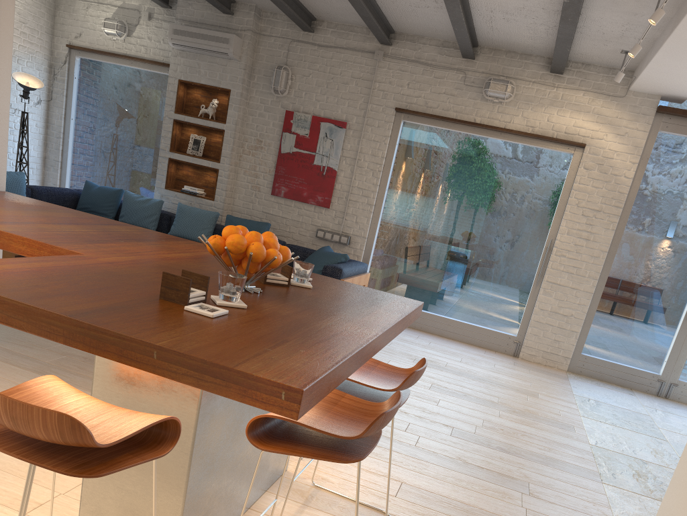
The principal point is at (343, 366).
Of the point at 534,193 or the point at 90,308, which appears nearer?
the point at 90,308

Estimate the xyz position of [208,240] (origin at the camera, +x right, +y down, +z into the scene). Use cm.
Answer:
(-47, -44, 203)

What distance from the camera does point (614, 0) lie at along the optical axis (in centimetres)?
422

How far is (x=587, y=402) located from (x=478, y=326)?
1661 mm

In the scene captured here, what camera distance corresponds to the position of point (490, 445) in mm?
3786

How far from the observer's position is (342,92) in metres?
6.50

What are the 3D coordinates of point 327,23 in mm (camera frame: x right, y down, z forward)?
(-172, -3744, 6388)

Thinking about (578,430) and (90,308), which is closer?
(90,308)

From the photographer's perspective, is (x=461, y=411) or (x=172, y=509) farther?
(x=461, y=411)

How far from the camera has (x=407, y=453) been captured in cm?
337

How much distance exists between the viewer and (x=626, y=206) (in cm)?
598

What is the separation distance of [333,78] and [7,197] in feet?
14.5

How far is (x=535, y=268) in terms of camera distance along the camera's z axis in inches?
253

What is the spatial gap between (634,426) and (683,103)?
364 centimetres

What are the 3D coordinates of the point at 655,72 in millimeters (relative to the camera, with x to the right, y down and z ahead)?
(2683, -2524, 5024)

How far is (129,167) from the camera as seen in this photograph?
7546mm

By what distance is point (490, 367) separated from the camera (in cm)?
585

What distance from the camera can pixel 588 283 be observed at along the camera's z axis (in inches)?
245

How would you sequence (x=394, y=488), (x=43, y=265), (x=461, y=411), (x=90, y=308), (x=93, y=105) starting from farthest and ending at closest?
(x=93, y=105)
(x=461, y=411)
(x=394, y=488)
(x=43, y=265)
(x=90, y=308)

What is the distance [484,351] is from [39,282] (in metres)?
5.50

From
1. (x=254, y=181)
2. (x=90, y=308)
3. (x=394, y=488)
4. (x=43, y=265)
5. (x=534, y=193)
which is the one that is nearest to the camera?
(x=90, y=308)

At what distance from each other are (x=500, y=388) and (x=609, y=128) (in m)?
2.93

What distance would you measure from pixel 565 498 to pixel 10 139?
750 centimetres
